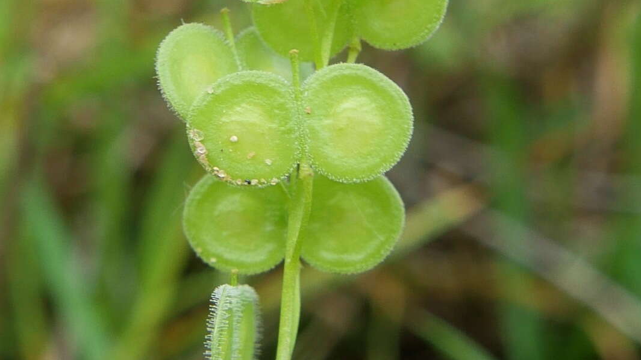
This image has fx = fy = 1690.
How much length does the paired seed pod at x=299, y=126 have? Roughly is fine. Write numbers in words.
Answer: one centimetre
Please report the distance between the lens and the paired seed pod at x=299, y=126. Roughly is fine. Write numbers in words.
Answer: eight centimetres
